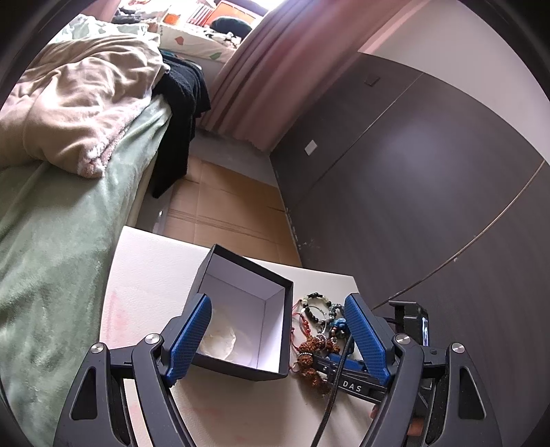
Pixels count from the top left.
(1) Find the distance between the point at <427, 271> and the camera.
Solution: I'd estimate 23.1 in.
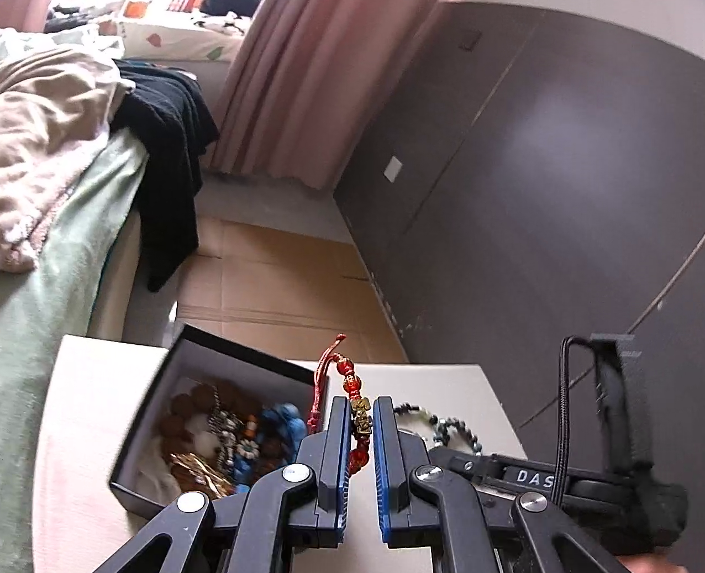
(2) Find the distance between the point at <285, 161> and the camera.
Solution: I'd estimate 59.5 in.
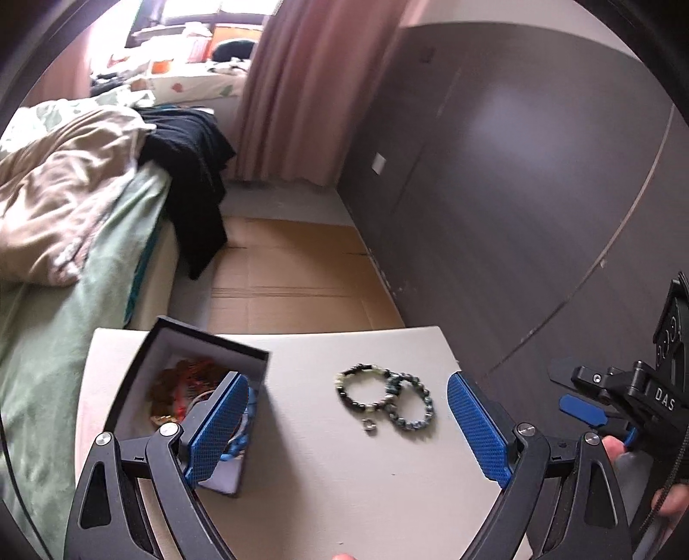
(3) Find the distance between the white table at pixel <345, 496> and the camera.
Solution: I'd estimate 7.3 in.
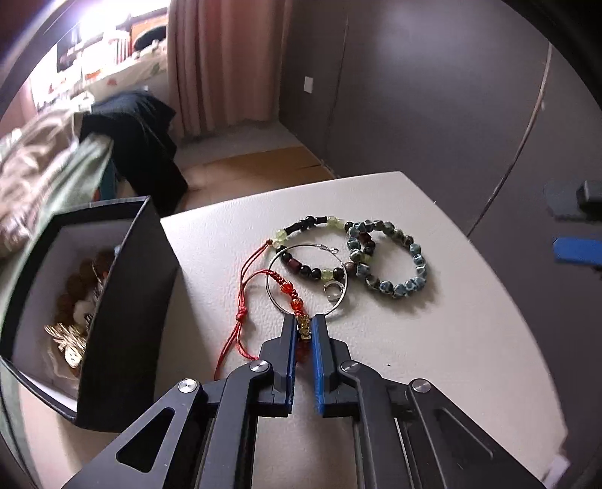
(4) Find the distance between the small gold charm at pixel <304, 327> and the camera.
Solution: I'd estimate 4.9 in.
